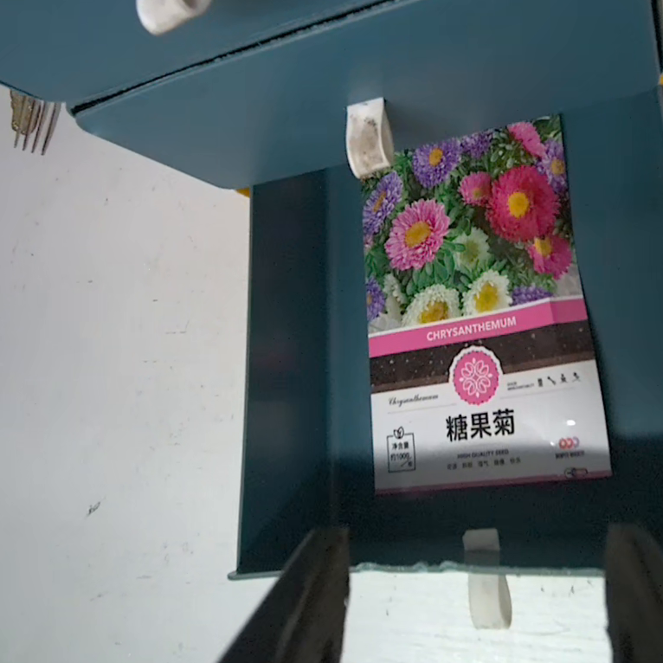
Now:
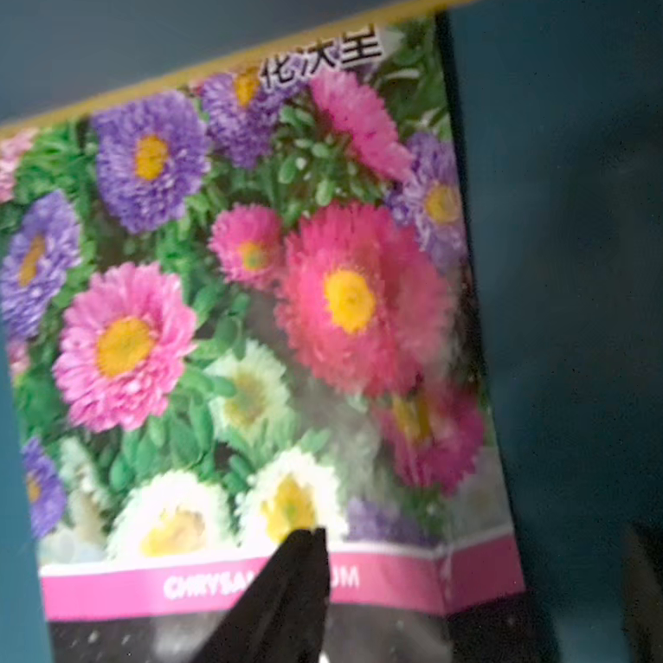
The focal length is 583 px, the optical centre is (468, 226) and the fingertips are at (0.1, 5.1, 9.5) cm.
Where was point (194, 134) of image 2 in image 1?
[454, 146]
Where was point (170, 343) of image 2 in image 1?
[438, 231]
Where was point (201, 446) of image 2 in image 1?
[448, 273]
